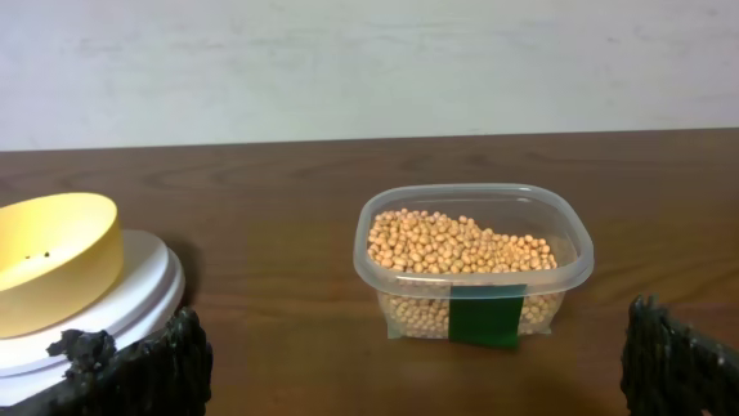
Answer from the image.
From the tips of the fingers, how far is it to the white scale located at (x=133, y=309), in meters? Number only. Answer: 0.269
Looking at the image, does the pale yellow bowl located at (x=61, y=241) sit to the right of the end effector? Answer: No.
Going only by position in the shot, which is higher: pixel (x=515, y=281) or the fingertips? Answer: Pixel (x=515, y=281).
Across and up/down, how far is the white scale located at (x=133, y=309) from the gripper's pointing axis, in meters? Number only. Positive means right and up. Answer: -0.189, -0.113
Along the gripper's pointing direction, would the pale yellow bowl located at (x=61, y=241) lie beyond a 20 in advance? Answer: No.
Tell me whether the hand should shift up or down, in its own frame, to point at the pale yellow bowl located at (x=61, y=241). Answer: down
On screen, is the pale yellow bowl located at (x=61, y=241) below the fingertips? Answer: No.
